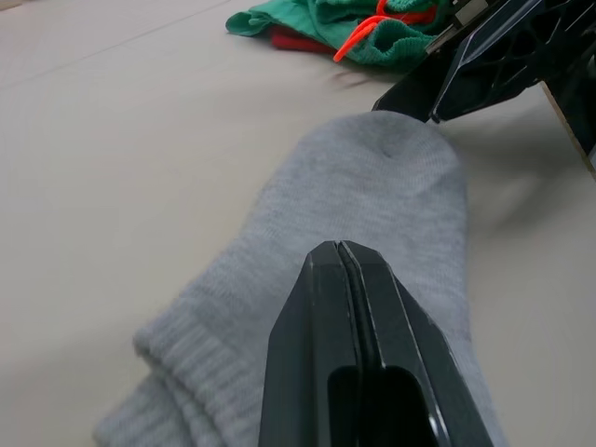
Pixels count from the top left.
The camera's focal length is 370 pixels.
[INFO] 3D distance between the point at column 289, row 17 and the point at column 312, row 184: 0.259 meters
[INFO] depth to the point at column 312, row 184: 0.135 meters
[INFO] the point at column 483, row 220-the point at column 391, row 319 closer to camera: the point at column 391, row 319
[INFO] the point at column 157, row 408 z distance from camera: 0.075 meters
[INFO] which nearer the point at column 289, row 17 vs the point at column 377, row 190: the point at column 377, row 190
